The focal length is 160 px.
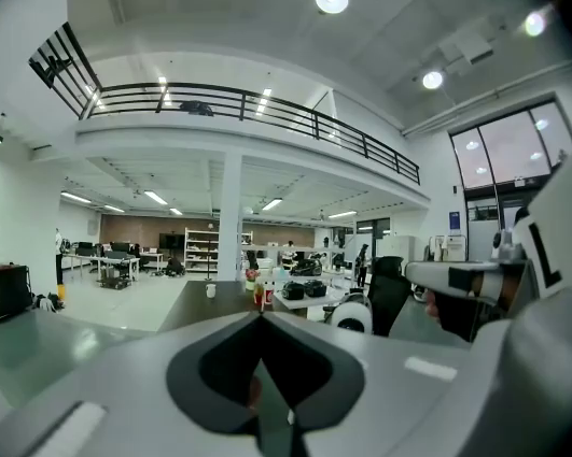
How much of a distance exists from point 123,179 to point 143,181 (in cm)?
49.6

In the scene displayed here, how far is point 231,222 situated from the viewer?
5.819ft

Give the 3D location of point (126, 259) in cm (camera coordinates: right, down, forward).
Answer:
(-430.8, 83.0, 313.1)

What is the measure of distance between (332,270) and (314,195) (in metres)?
2.148

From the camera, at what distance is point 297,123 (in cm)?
247.1

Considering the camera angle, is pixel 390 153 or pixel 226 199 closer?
pixel 226 199

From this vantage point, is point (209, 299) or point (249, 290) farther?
point (249, 290)

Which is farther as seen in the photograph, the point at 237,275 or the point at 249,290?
the point at 237,275

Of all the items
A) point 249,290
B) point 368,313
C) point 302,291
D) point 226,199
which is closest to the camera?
point 368,313

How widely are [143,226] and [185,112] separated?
5.009 m

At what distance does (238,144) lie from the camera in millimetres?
1856

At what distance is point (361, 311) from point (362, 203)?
4.632m

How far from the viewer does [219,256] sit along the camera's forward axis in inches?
66.75

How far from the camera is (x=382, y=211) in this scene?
5323 millimetres

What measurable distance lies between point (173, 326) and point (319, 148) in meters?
2.544

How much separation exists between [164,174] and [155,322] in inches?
111.86

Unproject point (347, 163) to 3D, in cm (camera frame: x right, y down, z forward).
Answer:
(102.6, -106.0, 257.8)

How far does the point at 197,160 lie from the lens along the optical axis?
235.7 cm

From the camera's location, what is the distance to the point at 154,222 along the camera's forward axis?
190.76 inches

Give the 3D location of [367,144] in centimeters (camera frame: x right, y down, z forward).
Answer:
(178.5, -178.6, 319.3)

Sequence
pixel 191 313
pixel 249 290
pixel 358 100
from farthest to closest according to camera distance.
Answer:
pixel 358 100
pixel 249 290
pixel 191 313

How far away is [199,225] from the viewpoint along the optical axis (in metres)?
5.588

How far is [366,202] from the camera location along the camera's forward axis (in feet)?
15.855
